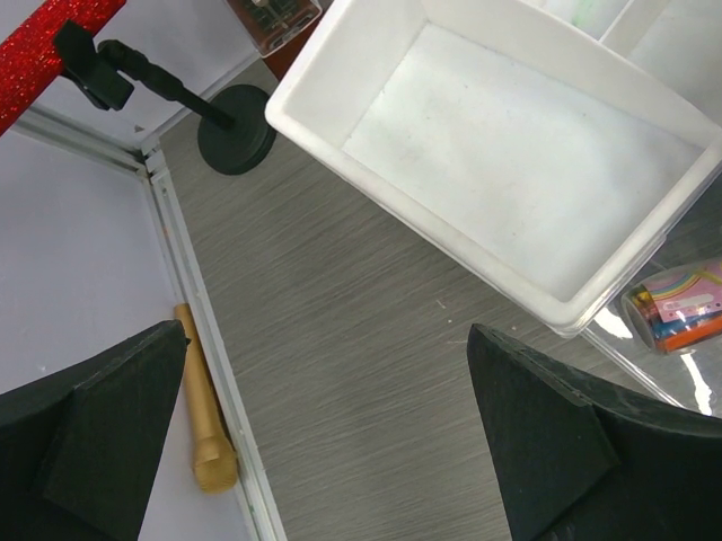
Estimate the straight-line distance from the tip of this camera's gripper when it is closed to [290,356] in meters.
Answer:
0.375

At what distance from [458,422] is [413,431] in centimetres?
4.3

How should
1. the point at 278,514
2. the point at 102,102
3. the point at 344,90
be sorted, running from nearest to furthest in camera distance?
1. the point at 344,90
2. the point at 102,102
3. the point at 278,514

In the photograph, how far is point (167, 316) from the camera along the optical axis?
610 millimetres

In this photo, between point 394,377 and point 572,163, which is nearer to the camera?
point 572,163

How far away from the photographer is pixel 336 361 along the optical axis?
0.490m

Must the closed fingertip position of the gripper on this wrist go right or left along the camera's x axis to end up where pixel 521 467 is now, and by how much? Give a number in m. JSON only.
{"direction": "right", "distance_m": 0.047}

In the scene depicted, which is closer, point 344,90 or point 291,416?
point 344,90

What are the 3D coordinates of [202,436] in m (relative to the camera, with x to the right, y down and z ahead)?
(-0.176, 0.184, 0.529)

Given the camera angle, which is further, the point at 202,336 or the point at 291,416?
the point at 202,336

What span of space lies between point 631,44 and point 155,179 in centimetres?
58.0

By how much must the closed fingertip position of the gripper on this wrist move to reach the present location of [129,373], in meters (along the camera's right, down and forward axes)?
(-0.040, 0.004, -0.044)

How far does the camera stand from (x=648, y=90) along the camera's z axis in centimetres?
20.6

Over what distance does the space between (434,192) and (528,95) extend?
66 millimetres

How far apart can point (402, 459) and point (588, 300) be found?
30.0cm

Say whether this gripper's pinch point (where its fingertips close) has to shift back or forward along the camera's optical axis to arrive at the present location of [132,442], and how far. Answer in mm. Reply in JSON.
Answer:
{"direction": "back", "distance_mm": 42}

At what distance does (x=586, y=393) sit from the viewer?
0.090 metres

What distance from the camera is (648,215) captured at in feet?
0.680

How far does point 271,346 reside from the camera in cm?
52.3

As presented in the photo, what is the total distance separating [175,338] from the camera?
137 millimetres

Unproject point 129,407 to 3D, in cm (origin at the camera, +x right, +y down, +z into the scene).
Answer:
(-5.2, 3.1, 10.5)

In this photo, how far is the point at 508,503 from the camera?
118 mm

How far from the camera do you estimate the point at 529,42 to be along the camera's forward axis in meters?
0.228

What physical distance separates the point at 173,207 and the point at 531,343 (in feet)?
1.504

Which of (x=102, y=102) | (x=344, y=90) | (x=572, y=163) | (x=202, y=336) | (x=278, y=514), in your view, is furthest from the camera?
(x=202, y=336)

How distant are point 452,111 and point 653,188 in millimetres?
103

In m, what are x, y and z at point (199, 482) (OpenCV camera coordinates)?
(-0.175, 0.230, 0.514)
